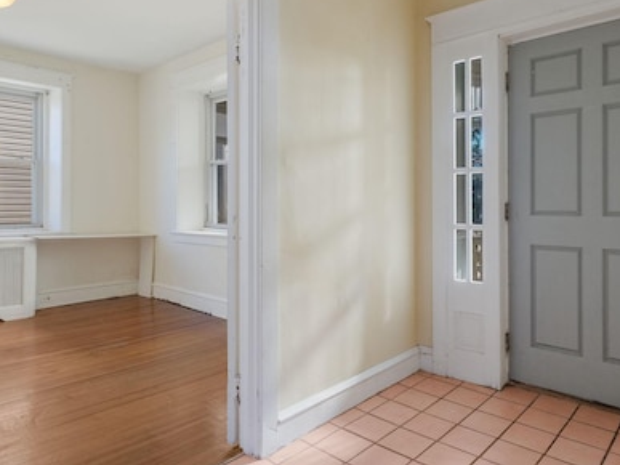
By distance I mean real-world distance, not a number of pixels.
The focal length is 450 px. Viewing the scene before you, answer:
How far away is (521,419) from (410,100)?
6.74ft

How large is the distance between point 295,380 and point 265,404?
225mm

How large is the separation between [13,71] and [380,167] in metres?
4.20

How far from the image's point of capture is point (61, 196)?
523 cm

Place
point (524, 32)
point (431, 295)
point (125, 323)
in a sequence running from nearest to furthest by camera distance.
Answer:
point (524, 32) → point (431, 295) → point (125, 323)

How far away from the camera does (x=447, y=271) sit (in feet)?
9.57

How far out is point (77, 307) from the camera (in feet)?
17.3

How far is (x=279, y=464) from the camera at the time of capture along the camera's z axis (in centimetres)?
210

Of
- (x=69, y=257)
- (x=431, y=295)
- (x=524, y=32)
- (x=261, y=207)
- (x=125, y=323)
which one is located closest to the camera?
(x=261, y=207)

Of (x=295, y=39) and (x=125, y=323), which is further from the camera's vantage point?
(x=125, y=323)

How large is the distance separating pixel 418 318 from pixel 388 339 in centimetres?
35

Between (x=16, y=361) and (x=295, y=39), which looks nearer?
(x=295, y=39)

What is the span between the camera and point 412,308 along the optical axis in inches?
122

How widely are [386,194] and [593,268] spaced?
1268mm

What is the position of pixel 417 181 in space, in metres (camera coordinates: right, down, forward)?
(0.76, -0.35, 3.07)

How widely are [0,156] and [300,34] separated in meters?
4.34

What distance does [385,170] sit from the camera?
112 inches

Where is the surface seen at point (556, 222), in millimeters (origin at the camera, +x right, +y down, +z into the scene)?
(1473, -62, 2569)

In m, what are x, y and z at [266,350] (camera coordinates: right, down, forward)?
(-0.19, 0.55, 2.17)

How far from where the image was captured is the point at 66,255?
5354mm

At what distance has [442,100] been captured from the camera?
2882mm

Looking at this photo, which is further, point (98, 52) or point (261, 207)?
point (98, 52)

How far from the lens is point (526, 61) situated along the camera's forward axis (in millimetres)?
2628
